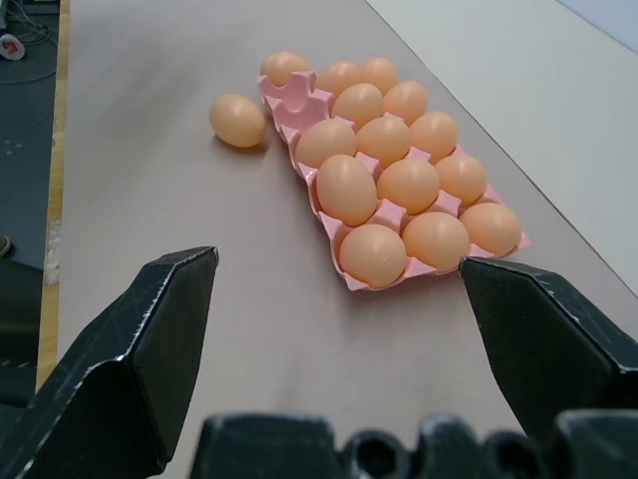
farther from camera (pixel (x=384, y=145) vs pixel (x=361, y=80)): pixel (x=361, y=80)
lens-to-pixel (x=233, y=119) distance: 32 cm
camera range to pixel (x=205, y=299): 9 cm
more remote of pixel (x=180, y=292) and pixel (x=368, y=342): pixel (x=368, y=342)
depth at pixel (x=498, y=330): 8 cm
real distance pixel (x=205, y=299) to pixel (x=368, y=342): 16 cm
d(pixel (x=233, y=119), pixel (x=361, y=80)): 12 cm
